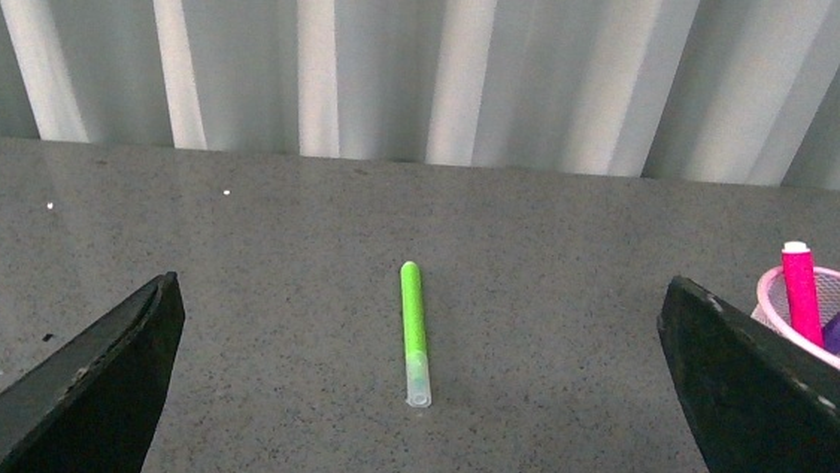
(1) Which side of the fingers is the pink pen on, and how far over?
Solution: Right by 260 mm
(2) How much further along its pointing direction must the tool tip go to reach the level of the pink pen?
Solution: 213 mm
